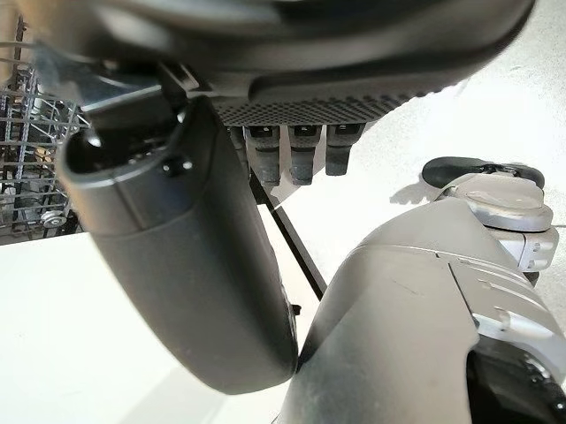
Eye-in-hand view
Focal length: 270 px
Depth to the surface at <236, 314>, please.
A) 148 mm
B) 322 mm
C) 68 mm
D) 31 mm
C)
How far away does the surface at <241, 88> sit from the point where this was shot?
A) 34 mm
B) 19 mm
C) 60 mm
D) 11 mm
C)
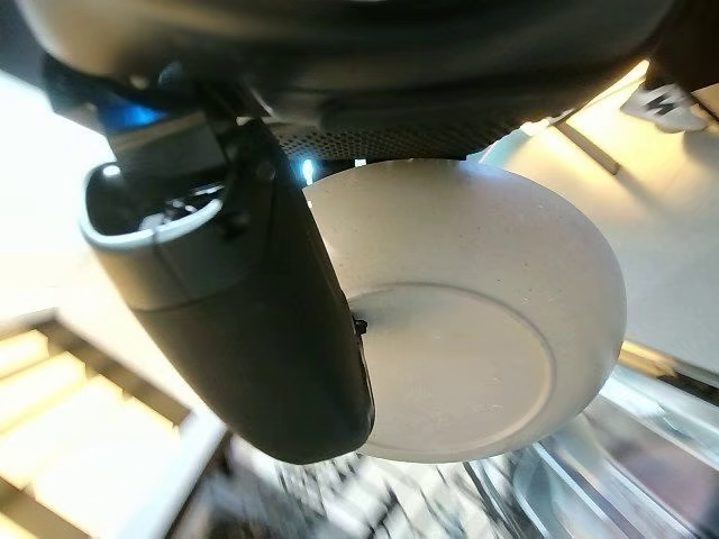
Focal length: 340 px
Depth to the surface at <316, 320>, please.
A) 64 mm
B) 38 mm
A)
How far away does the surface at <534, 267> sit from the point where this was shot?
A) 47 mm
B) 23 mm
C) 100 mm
C)
